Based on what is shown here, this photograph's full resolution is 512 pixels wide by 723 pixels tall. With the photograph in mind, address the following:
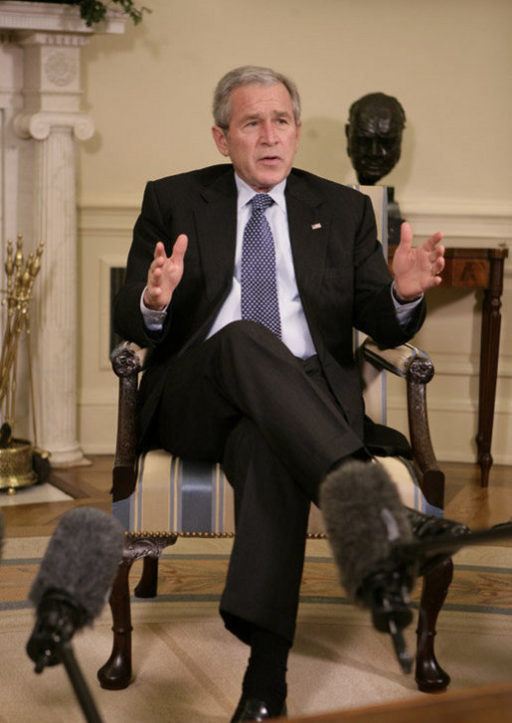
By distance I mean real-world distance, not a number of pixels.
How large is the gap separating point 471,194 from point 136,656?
261cm

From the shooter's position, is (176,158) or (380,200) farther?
(176,158)

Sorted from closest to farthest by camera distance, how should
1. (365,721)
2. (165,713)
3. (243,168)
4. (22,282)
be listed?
(365,721) → (165,713) → (243,168) → (22,282)

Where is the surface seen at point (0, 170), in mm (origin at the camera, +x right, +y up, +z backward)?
(-1010, 755, -4086)

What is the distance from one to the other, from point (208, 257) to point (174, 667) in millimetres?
938

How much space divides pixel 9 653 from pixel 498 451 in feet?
8.25

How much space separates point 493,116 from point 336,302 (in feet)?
6.82

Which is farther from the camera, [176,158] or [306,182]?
[176,158]

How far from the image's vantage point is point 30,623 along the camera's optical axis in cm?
248

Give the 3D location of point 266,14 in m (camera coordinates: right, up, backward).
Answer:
(0.04, 1.40, -4.18)

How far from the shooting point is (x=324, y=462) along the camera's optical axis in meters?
1.81

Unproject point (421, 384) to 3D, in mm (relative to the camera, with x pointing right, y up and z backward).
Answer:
(365, -51, -2287)

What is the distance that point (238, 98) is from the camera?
8.35ft

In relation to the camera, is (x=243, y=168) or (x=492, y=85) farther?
(x=492, y=85)

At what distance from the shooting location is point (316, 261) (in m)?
2.49

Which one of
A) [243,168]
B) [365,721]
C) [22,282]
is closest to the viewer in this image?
[365,721]

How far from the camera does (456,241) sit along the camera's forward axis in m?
4.23

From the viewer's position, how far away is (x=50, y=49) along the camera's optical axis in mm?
3889

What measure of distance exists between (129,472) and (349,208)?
0.91 m

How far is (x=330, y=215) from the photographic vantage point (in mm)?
2572

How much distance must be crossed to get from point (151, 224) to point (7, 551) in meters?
1.09

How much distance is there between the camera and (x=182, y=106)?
13.8 ft

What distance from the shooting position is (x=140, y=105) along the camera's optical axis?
4.20m
